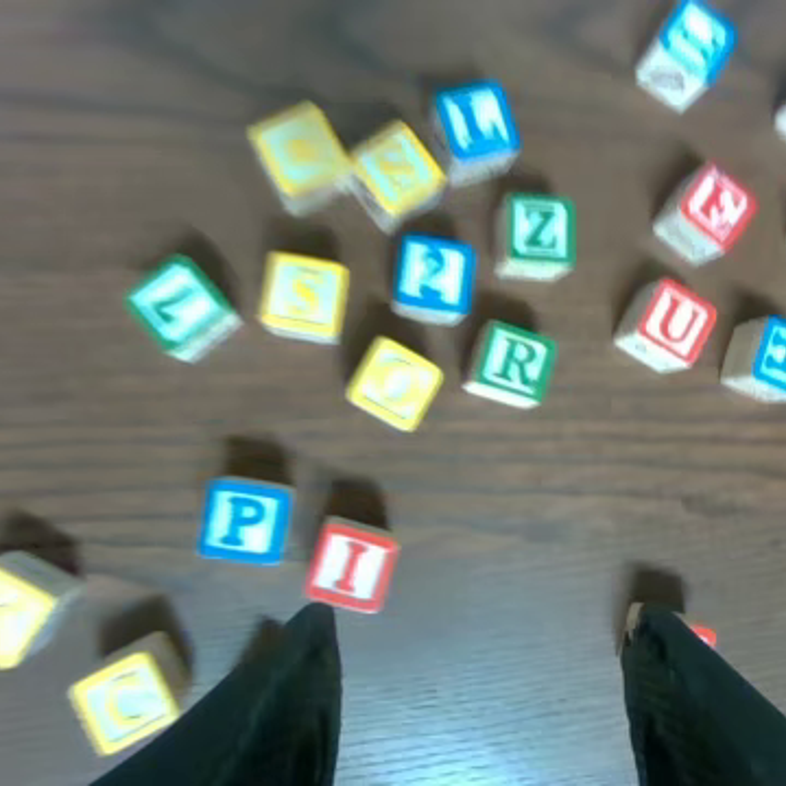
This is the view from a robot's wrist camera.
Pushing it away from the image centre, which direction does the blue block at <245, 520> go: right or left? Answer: Left
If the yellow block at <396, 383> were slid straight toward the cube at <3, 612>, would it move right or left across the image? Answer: Left
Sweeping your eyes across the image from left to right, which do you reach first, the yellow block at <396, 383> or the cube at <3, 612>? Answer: The cube
